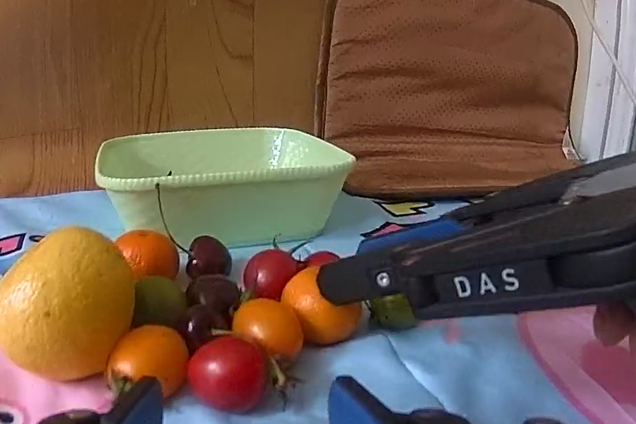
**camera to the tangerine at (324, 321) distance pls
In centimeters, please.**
23.1 cm

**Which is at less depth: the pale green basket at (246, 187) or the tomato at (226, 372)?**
the tomato

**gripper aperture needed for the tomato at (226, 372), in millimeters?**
31 mm

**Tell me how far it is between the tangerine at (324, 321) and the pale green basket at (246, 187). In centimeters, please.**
11.8 cm

